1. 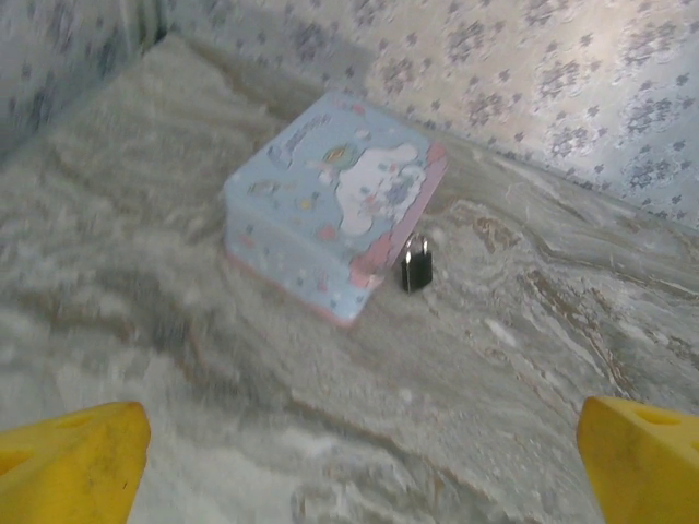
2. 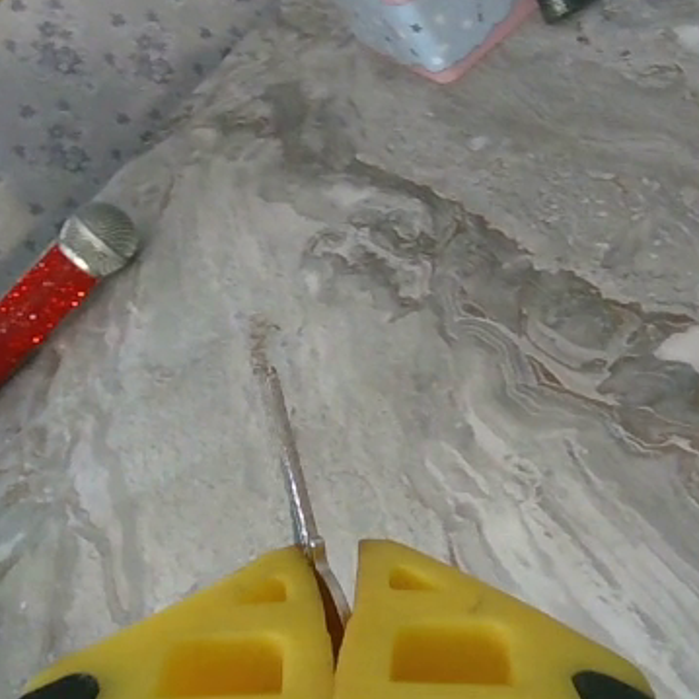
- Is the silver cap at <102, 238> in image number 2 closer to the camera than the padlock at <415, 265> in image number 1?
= no
